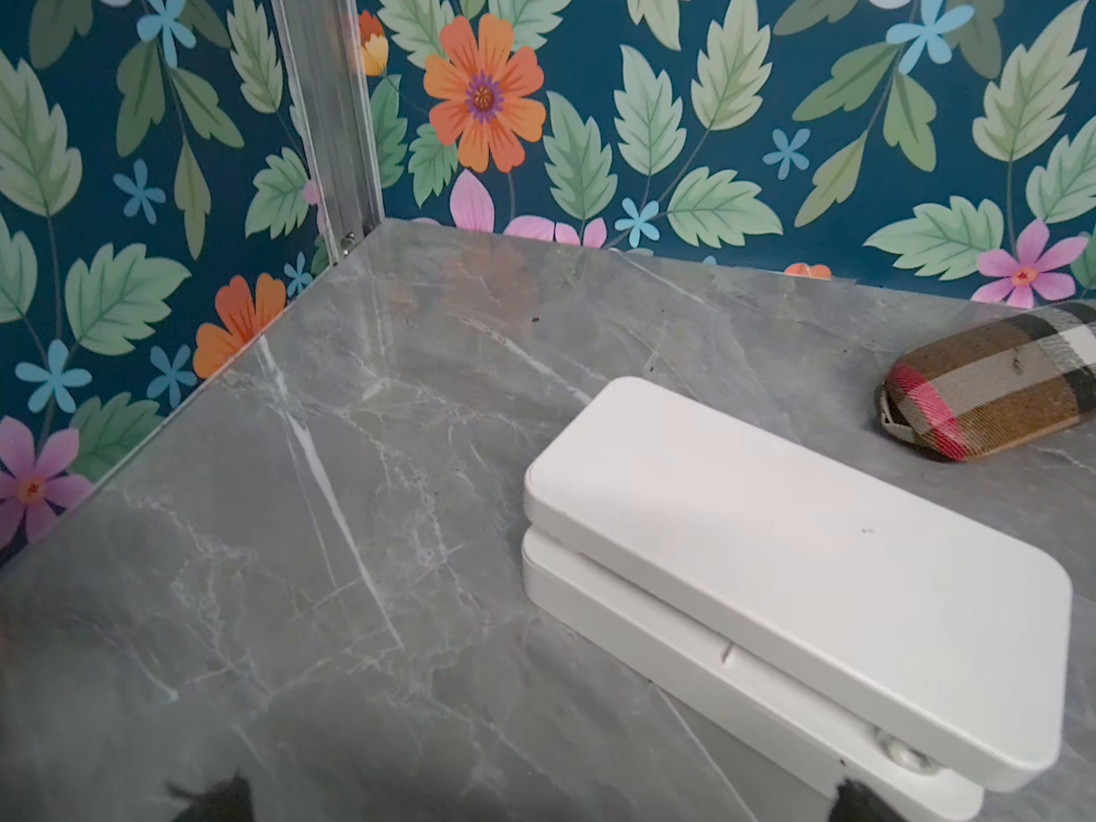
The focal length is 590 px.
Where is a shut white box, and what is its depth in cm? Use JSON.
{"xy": [781, 568], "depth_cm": 15.9}
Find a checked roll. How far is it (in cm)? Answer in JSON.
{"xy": [1038, 375], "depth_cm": 25.6}
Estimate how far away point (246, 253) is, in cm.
37.8
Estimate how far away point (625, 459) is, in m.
0.18
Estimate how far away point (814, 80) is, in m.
0.35
